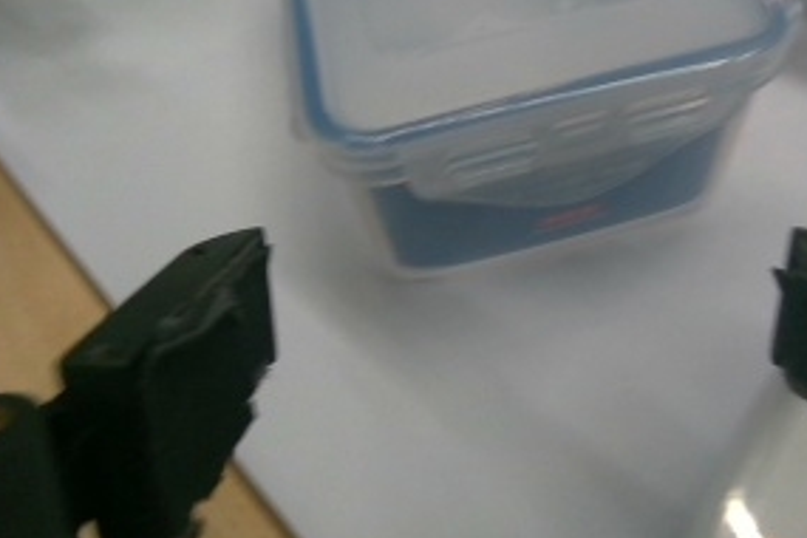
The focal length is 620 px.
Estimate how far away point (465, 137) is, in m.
0.139
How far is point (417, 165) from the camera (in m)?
0.141
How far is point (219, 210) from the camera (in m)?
0.222
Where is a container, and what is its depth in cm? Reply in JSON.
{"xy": [539, 49], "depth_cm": 14.9}
